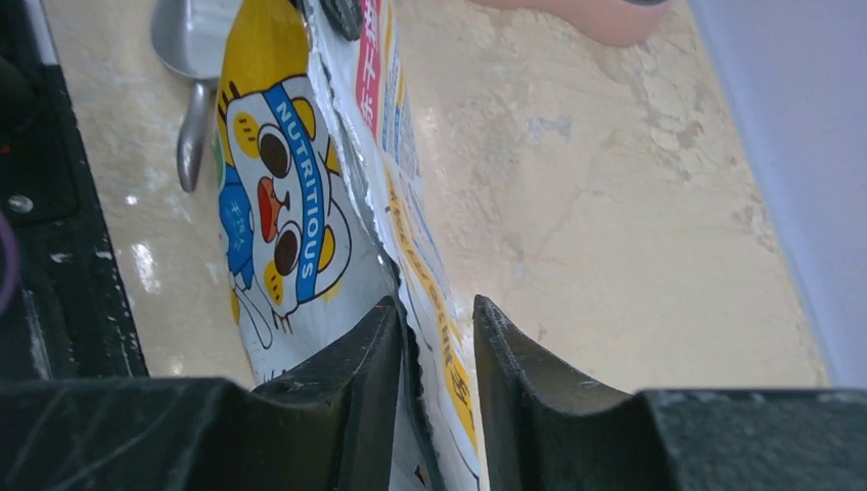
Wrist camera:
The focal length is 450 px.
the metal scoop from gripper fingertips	416 millimetres
